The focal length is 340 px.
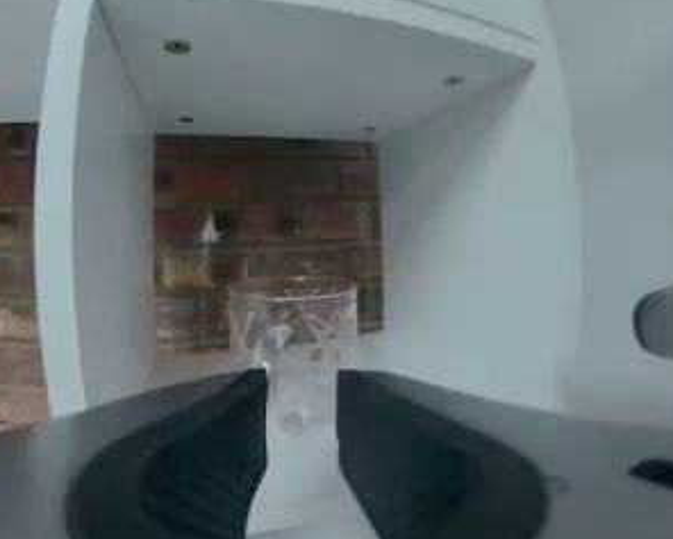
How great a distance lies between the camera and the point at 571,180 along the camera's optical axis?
20.7 centimetres

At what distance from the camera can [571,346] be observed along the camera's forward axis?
22.1cm

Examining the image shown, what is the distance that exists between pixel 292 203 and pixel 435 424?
401 mm

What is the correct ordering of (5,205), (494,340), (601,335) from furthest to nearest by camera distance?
(5,205) > (494,340) > (601,335)

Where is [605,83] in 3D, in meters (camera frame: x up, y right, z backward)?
(0.112, 0.181, -0.174)

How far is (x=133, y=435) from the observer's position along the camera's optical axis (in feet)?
0.214

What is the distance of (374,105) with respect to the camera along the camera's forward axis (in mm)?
267

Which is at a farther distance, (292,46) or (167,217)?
(167,217)

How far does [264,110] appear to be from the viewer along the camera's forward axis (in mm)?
263

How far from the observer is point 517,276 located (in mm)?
239

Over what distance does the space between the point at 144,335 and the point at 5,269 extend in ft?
0.866

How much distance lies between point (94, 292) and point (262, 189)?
322mm

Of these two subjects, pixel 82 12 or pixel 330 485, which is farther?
pixel 330 485

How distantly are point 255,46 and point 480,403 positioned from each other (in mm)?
191

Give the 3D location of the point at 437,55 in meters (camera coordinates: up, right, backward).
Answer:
(0.127, 0.065, -0.181)

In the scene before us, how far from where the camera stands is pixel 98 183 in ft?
0.445

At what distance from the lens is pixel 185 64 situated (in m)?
0.169

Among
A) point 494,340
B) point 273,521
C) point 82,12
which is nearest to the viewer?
point 82,12

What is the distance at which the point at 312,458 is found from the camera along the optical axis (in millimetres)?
195

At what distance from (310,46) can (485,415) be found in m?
0.186

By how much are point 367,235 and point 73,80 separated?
42.9cm

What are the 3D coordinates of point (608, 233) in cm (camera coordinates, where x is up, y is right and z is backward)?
(1.7, 17.9, -19.8)

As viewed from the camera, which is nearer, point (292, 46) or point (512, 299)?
point (292, 46)
